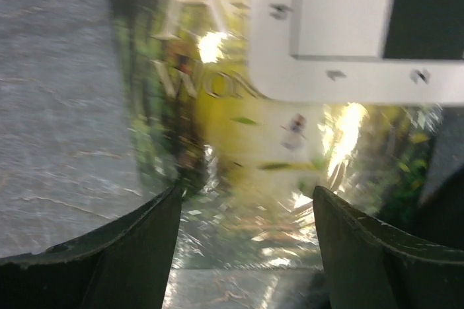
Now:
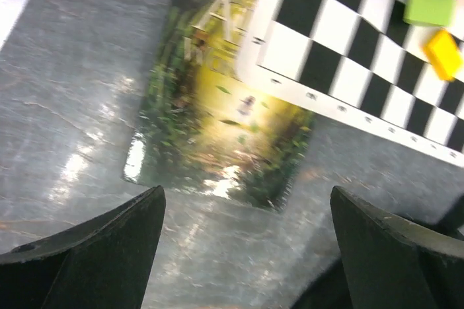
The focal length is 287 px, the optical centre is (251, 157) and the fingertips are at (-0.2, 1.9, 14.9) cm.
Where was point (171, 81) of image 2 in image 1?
[162, 135]
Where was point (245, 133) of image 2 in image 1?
[305, 174]
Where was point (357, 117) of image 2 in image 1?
out of view
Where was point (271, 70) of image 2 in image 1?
[321, 56]
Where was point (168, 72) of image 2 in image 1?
[153, 124]
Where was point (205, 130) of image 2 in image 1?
[239, 188]
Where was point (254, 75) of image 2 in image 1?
[292, 77]
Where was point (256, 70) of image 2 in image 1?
[293, 67]
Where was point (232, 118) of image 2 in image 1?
[276, 159]
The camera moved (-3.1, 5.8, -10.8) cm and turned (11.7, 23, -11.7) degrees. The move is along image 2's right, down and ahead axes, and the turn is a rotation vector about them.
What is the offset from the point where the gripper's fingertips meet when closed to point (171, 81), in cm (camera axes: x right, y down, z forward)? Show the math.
Same point in image 1: (162, 135)
Lens distortion: small
Corrected for the turn = (162, 135) rotated by (-11.7, -23, 11.7) degrees = (11, 160)
Parallax in x = 11 − 171 = -160 px
Pixels from centre = 11 − 251 = -240 px
Depth = (focal length × move right − pixels from centre × move ahead) / parallax = (287 × (-3.1) − (-240) × (-10.8)) / (-160) = (-889.7 − 2592) / (-160) = -3481.7 / (-160) = 21.8 cm
Right of the camera = (x − centre x) × depth / focal length = (171 − 251) × 21.8 / 287 = -6.1 cm
Down from the camera = (y − centre y) × depth / focal length = (81 − 157) × 21.8 / 287 = -5.8 cm
From the fingertips = (right, down, depth) − fingertips = (-6.1, -5.8, 21.8) − (-0.2, 1.9, 14.9) = (-5.9, -7.7, 6.9) cm
Would the fingertips close on that exact spot? no
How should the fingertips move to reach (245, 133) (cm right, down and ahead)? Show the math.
Same point in image 1: (305, 174)
Lens distortion: small
Corrected for the turn = (305, 174) rotated by (-11.7, -23, 11.7) degrees = (177, 234)
Parallax in y = 234 − 133 = 101 px
Pixels from centre = 234 − 157 = 77 px
Depth = (focal length × move down − pixels from centre × move ahead) / parallax = (287 × 5.8 − 77 × (-10.8)) / 101 = (1664.6 − (-831.6)) / 101 = 2496.2 / 101 = 24.7 cm
Right of the camera = (x − centre x) × depth / focal length = (245 − 251) × 24.7 / 287 = -0.5 cm
Down from the camera = (y − centre y) × depth / focal length = (133 − 157) × 24.7 / 287 = -2.1 cm
From the fingertips = (right, down, depth) − fingertips = (-0.5, -2.1, 24.7) − (-0.2, 1.9, 14.9) = (-0.3, -4.0, 9.8) cm
Would the fingertips close on that exact spot? no
